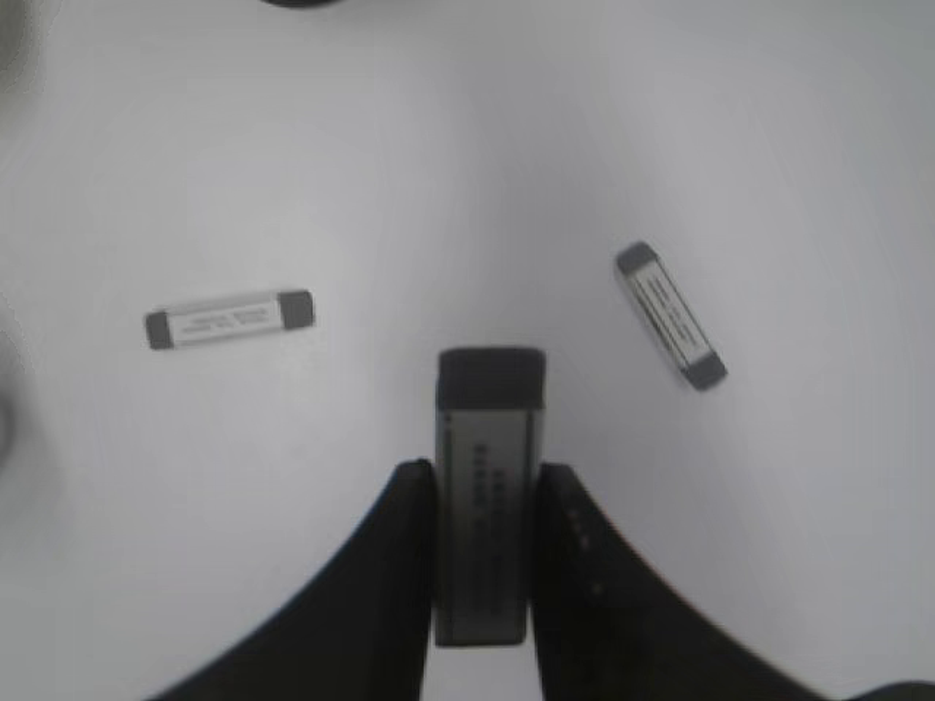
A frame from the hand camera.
Q: Measure longest side of the grey eraser located at x=493, y=498. Measure in m. Answer in a sentence.
A: It comes to about 0.051 m.
Q: Do you know how wide the grey eraser located at x=493, y=498 is in m? Tell me briefly.
A: Somewhere near 0.015 m.
